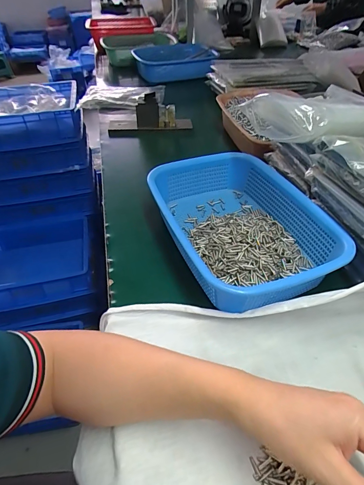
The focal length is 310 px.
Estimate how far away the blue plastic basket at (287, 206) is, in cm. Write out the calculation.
Edge pixels: (208, 154), (298, 296)
Actual size ≈ 25.1 cm
Size in pixels = √((298 − 208)² + (296 − 154)²) = 168 px
Distance = focal length × actual size / size in pixels = 310 × 25.1 / 168 = 46.3 cm
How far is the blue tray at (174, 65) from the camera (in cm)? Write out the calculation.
Edge pixels: (136, 67), (218, 57)
Actual size ≈ 29.7 cm
Size in pixels = √((218 − 136)² + (67 − 57)²) = 83 px
Distance = focal length × actual size / size in pixels = 310 × 29.7 / 83 = 110.9 cm
